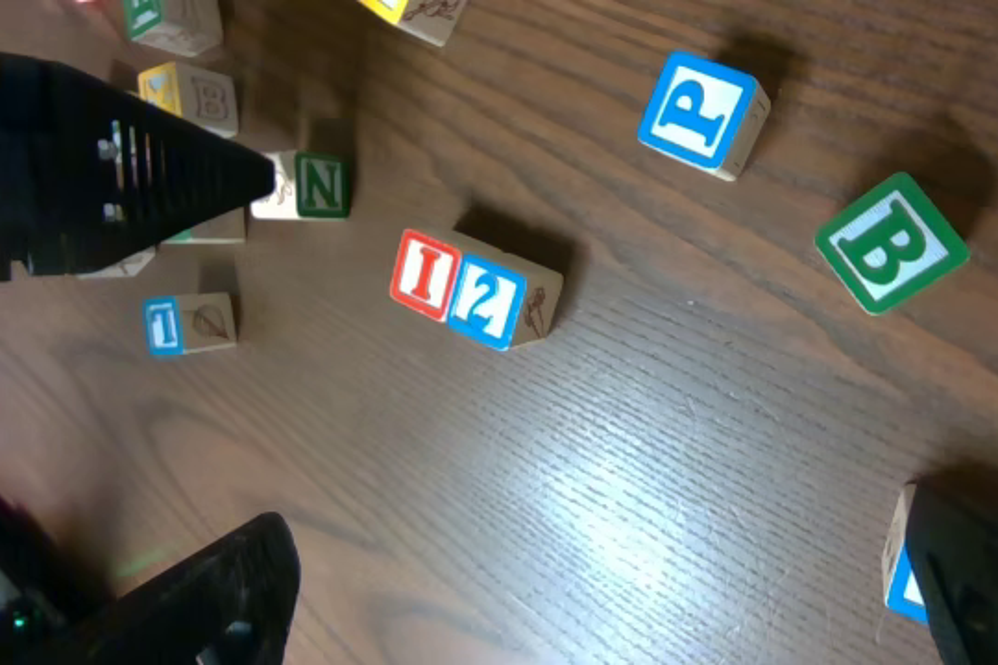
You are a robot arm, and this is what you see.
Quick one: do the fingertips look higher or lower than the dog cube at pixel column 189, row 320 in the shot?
lower
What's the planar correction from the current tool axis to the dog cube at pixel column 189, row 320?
left 208mm, down 54mm
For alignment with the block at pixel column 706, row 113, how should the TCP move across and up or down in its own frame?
right 37mm, up 55mm
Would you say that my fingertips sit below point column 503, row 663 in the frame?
no
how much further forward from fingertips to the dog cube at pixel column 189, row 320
212mm
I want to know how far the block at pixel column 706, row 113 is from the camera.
182mm
